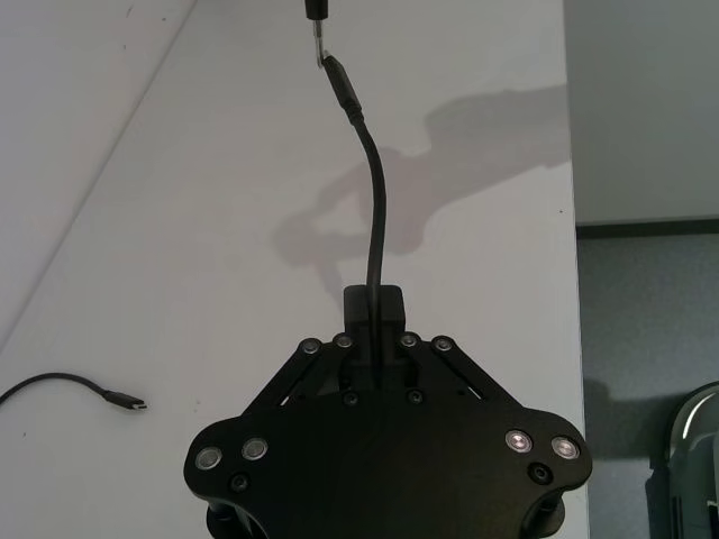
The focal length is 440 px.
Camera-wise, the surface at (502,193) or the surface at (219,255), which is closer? the surface at (502,193)
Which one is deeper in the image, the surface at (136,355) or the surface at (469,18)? the surface at (469,18)
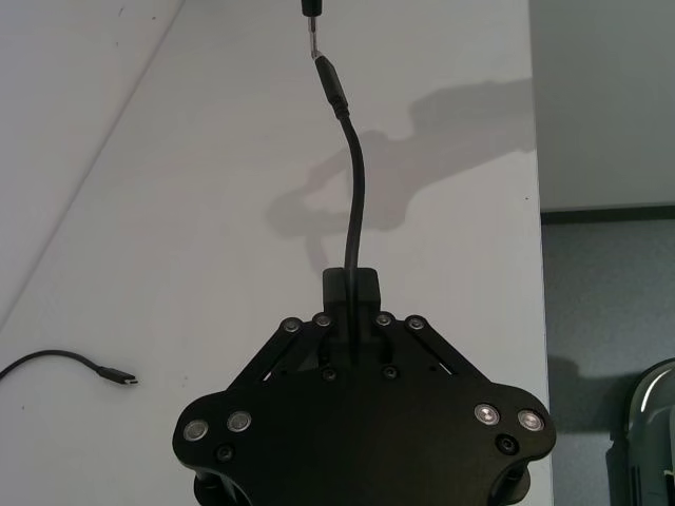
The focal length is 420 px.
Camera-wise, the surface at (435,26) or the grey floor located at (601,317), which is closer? the surface at (435,26)
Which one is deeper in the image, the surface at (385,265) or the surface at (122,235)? the surface at (122,235)
